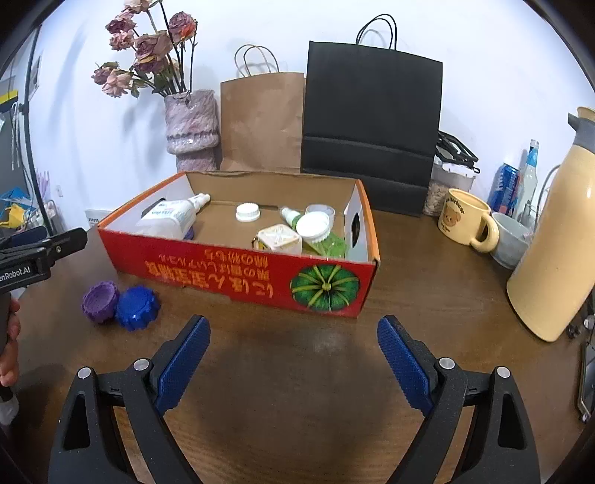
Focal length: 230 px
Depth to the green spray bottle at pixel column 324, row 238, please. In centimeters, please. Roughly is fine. 27 centimeters.
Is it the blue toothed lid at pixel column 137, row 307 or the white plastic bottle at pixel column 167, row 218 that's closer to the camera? The blue toothed lid.
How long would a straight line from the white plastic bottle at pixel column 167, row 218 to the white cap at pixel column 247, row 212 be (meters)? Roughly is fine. 0.14 meters.
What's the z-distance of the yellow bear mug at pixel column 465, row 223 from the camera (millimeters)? 310 millimeters.
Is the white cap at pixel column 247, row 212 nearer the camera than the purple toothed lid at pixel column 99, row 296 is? Nope.
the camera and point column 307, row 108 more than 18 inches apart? Nope.
